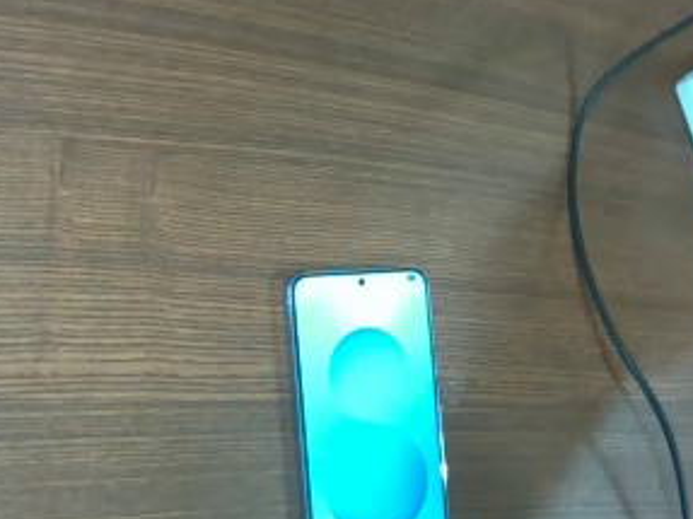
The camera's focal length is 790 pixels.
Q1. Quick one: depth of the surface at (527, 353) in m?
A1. Around 0.403 meters

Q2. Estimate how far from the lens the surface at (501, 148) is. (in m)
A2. Around 0.411 meters

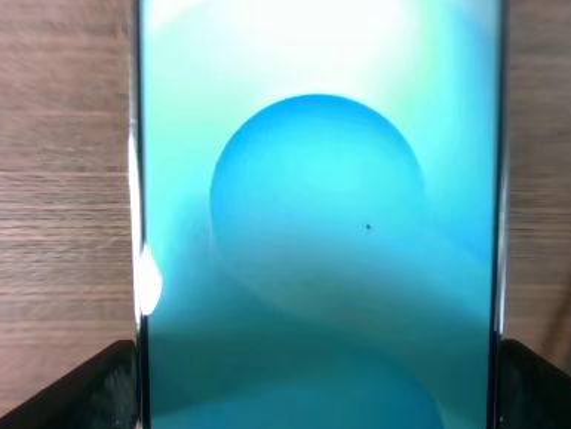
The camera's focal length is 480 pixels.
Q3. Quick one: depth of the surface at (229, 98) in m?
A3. Around 0.083 meters

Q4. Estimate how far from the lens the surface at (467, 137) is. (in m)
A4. Around 0.082 meters

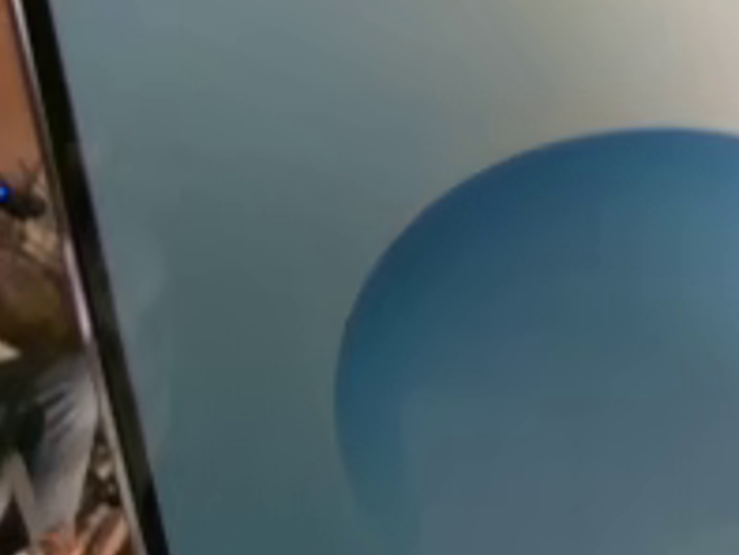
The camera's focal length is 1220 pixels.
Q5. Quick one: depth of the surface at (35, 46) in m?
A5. Around 0.075 meters

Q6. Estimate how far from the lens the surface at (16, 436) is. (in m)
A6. Around 0.549 meters

